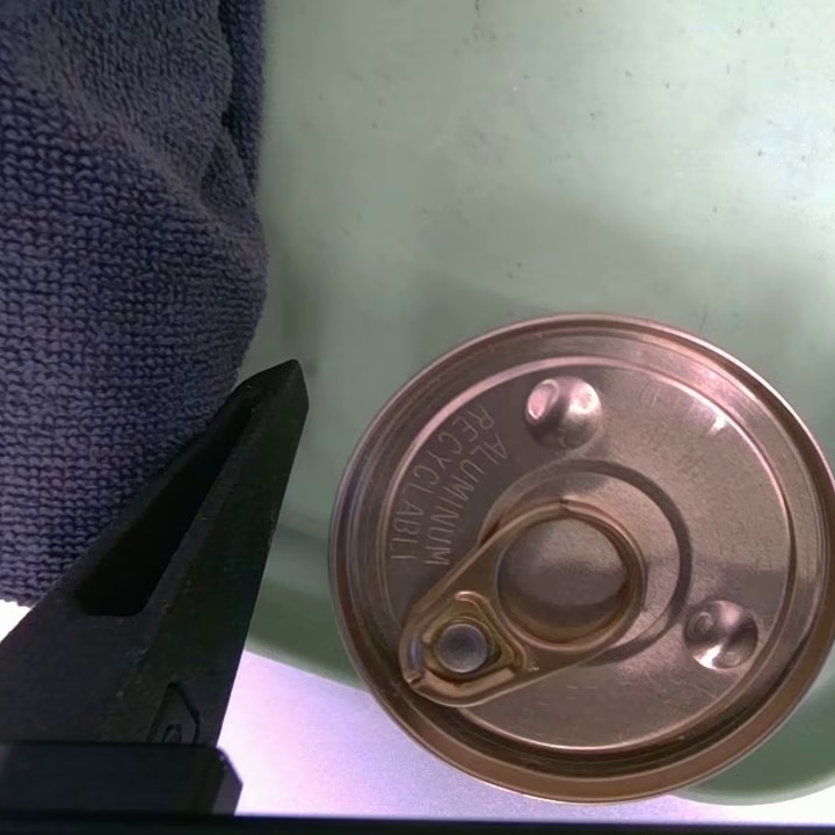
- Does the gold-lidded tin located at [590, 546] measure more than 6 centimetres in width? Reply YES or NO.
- YES
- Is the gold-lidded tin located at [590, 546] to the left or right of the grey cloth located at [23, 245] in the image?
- Right
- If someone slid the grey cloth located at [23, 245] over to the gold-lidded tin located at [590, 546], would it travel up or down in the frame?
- Down
